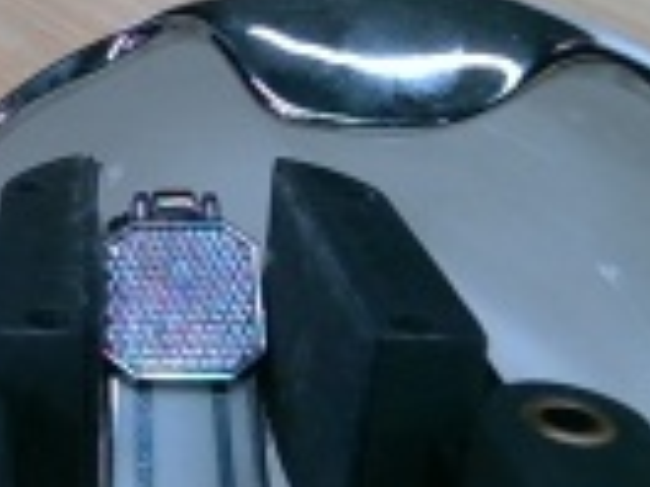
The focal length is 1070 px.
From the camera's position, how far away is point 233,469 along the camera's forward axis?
0.088 metres

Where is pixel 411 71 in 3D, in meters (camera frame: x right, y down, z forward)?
(0.010, -0.021, 0.136)

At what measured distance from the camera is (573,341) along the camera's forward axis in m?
0.183

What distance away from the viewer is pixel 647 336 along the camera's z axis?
0.560 feet

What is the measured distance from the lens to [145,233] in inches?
4.46

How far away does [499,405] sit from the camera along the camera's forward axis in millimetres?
77

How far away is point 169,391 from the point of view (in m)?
0.094

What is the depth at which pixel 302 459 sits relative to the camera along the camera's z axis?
0.091 meters

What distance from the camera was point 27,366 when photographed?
0.074 m

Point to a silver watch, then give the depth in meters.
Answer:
(179, 297), 0.103 meters

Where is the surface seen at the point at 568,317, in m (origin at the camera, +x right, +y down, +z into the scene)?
(0.037, 0.012, 0.182)
